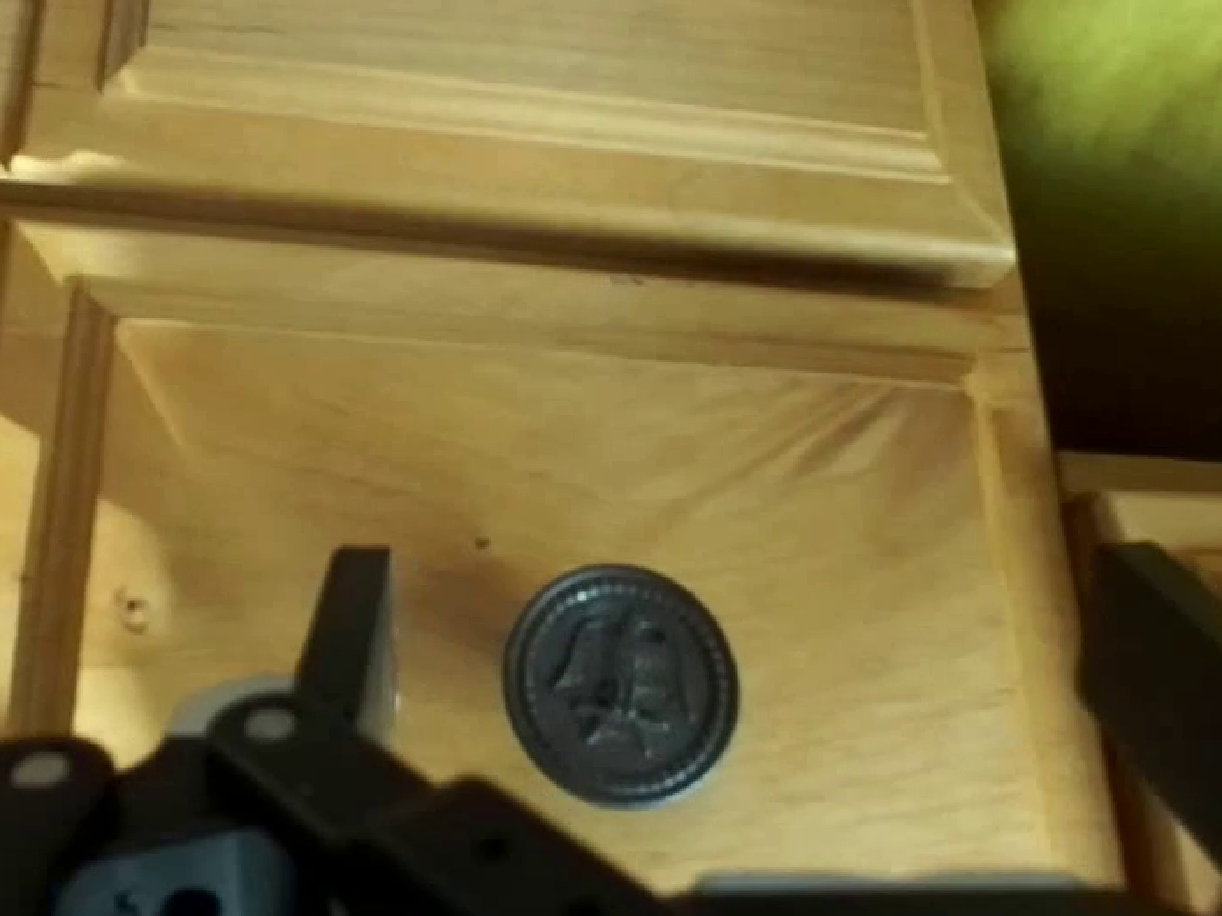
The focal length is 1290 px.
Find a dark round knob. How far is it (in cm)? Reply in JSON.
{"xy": [621, 684], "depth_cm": 16.3}
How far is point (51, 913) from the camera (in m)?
0.092
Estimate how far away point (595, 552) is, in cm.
18.9
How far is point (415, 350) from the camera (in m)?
0.197
